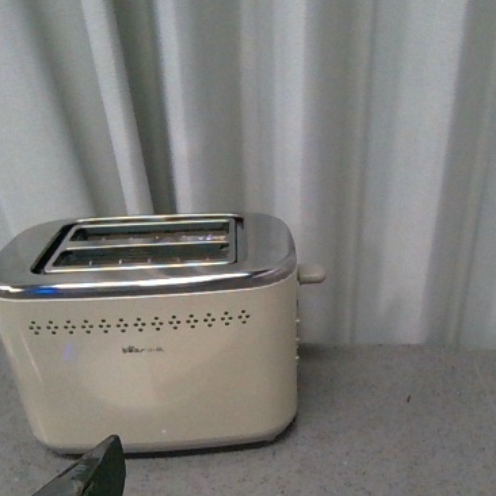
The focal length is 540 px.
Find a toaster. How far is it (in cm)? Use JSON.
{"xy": [149, 328], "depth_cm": 42.2}
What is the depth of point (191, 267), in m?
0.42
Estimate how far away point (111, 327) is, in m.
0.42
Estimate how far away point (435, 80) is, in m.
0.52
